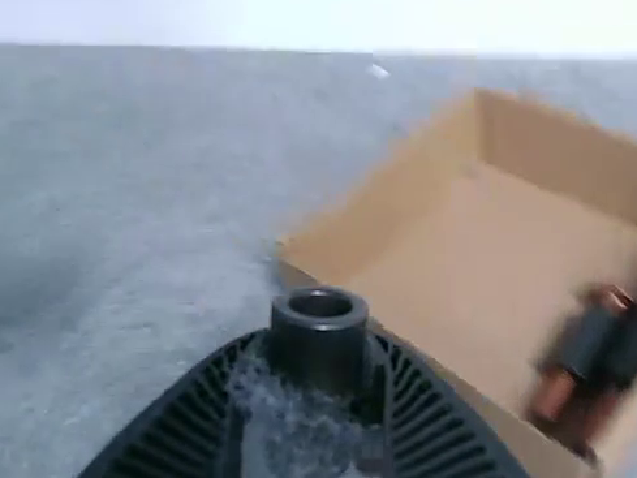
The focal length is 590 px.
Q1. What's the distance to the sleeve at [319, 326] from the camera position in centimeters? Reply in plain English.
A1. It's about 10.5 cm away.

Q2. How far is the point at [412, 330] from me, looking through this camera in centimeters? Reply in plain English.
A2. About 26.9 cm from the camera.

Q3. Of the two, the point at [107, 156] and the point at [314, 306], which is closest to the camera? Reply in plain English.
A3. The point at [314, 306], it seems.

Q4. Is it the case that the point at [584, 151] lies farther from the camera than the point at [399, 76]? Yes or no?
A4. No

